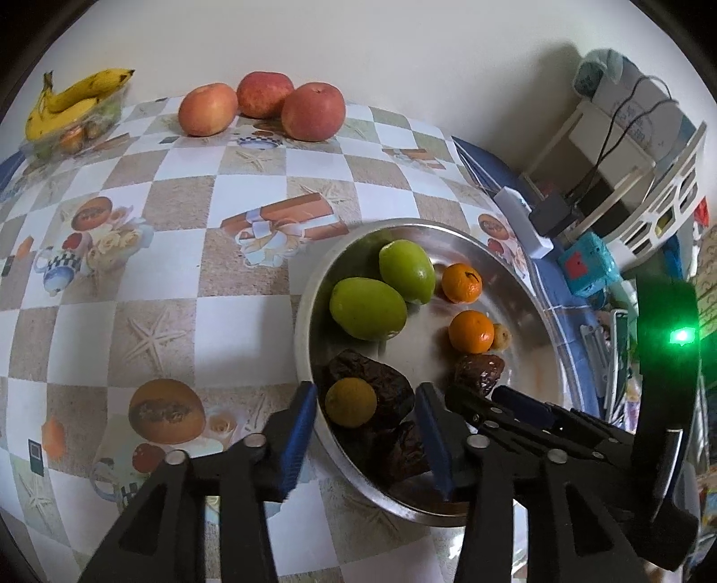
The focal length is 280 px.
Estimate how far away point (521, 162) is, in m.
0.507
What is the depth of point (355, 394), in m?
0.130
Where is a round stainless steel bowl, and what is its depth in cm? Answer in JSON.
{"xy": [421, 353], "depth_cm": 20.2}
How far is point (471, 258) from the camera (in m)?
0.241
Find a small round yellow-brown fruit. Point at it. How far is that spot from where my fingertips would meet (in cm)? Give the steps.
Where the fingertips would meet: at (362, 387), depth ≈ 13.1 cm
Small round yellow-brown fruit: at (349, 403), depth ≈ 12.9 cm
Ahead = object depth - fingertip depth = 12.9 - 13.1 = -0.2 cm
Right of the fingertips ≈ -0.6 cm
Down from the fingertips ≈ 0.8 cm
Straight-line distance = √(ahead² + right² + down²) = √((-0.2)² + (-0.6)² + 0.8²) = 1.0 cm
